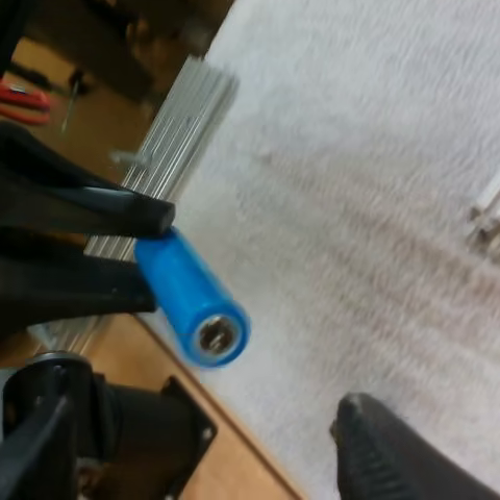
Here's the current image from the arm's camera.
Query: To pick up the cylinder, how wide is it across? Roughly is fine. Tell me briefly.
Result: The width of the cylinder is 2 cm.
